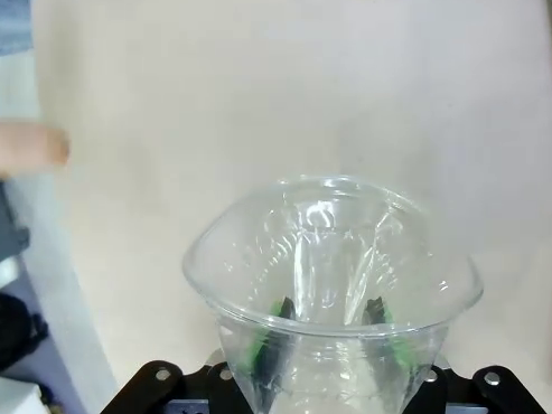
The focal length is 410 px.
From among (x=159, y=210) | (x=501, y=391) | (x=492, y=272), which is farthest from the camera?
(x=159, y=210)

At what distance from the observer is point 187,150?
17.9 cm

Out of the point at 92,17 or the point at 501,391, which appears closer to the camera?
the point at 501,391

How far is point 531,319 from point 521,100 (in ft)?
0.343

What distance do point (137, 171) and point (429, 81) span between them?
0.450ft

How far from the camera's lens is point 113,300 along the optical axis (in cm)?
21.0

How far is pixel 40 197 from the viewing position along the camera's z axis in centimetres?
125.5

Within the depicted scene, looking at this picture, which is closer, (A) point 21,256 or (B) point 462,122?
(B) point 462,122

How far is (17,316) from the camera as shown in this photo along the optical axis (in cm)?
132.9

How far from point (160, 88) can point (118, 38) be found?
35mm

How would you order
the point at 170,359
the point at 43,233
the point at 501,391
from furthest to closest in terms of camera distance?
1. the point at 43,233
2. the point at 170,359
3. the point at 501,391

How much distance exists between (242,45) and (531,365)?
20.9 centimetres

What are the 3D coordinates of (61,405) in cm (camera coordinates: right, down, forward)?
(-98.9, 87.3, 149.8)

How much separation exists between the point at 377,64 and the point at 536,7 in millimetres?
77

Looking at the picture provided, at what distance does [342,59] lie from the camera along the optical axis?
156 mm

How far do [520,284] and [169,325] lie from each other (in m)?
0.177

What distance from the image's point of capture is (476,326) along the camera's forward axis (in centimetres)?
17.1

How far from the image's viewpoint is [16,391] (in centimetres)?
138.7

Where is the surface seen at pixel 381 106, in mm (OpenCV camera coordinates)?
(42, -41, 158)

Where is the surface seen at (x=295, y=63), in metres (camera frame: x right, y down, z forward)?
(0.007, -0.059, 0.160)

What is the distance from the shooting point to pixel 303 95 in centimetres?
16.3

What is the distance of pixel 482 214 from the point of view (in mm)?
159

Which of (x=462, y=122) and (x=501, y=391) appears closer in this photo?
(x=501, y=391)
